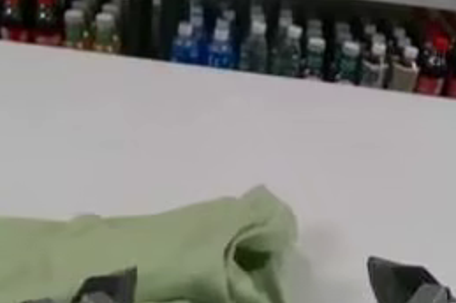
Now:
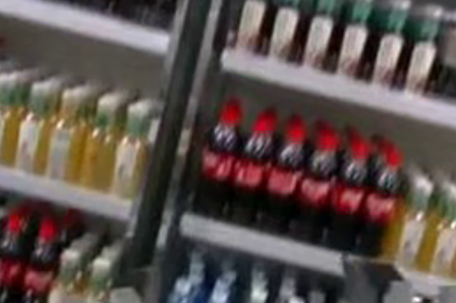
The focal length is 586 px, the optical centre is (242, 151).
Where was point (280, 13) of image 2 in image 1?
out of view
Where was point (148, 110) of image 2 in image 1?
out of view
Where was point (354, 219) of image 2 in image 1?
out of view
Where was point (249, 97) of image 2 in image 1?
out of view
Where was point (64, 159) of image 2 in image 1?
out of view
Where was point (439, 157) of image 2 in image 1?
out of view
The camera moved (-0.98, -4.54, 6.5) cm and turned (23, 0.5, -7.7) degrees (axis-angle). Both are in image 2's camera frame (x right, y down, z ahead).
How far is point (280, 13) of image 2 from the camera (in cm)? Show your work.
Match in image 1: out of view, so can't triangulate
Depth: about 123.5 cm
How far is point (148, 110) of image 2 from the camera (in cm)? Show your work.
Match in image 1: out of view, so can't triangulate
Depth: about 128.1 cm
